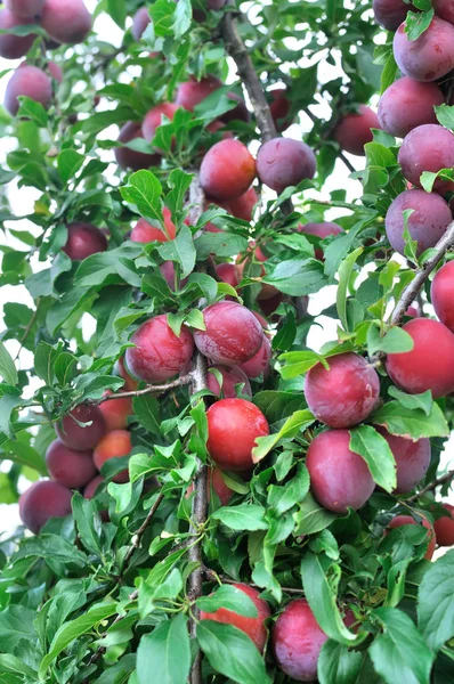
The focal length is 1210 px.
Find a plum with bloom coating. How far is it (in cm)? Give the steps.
Position in the image: (234, 432)
Edges: (230, 469), (238, 399)
Size in pixels = sqrt((238 - 230)^2 + (469 - 399)^2) = 70 px
Actual size: about 4.7 cm
Distance from the camera = focal length * actual size / size in pixels = 1210 * 4.7 / 70 = 81.2 cm
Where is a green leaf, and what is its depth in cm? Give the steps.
Position in the image: (325, 602)
Edges: (303, 556), (348, 645)
Size in pixels = sqrt((348 - 303)^2 + (645 - 556)^2) = 100 px
Actual size: about 5.8 cm
Distance from the camera = focal length * actual size / size in pixels = 1210 * 5.8 / 100 = 70.2 cm
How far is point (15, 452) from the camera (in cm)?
116.8
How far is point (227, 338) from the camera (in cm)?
85.6
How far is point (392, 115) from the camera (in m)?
0.902
